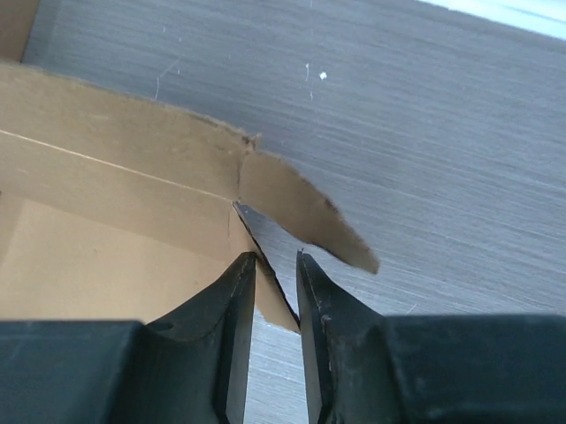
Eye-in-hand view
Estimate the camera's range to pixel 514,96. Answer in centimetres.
Approx. 35.1cm.
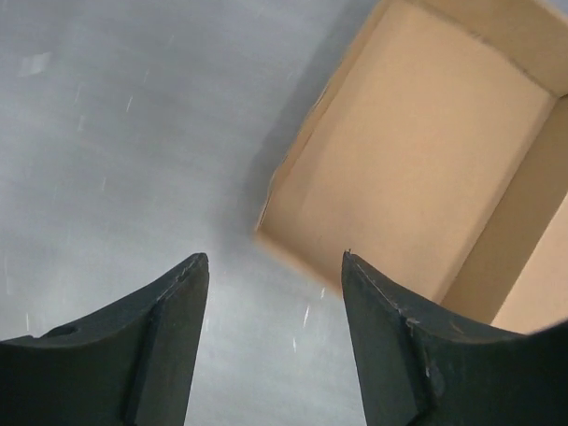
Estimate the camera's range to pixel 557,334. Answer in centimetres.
Approx. 3.9cm.
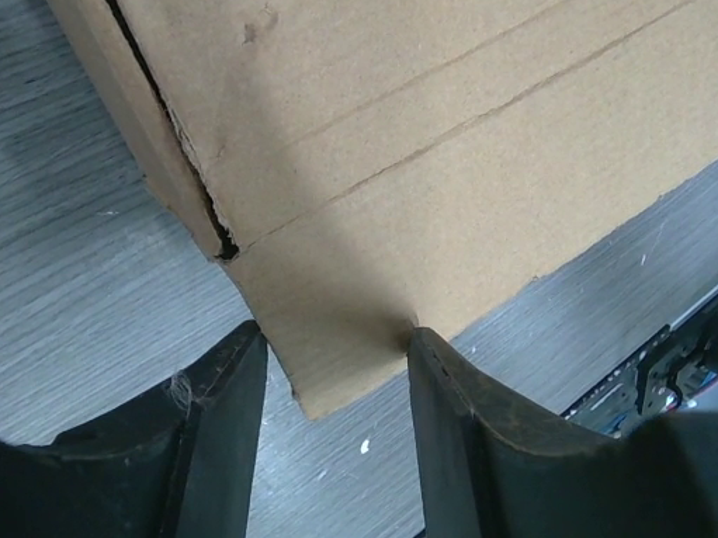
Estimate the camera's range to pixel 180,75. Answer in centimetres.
Approx. 9.9cm.
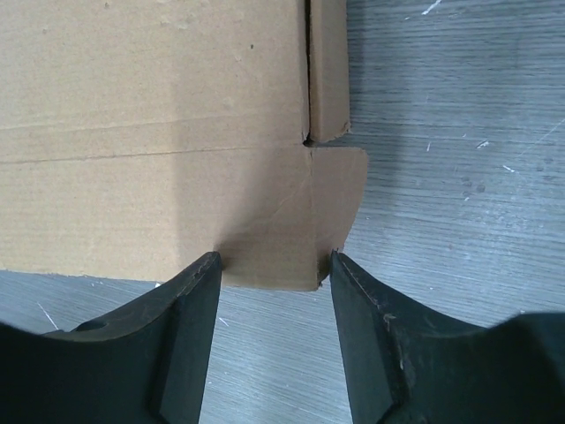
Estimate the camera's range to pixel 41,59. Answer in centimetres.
Approx. 17.7cm.
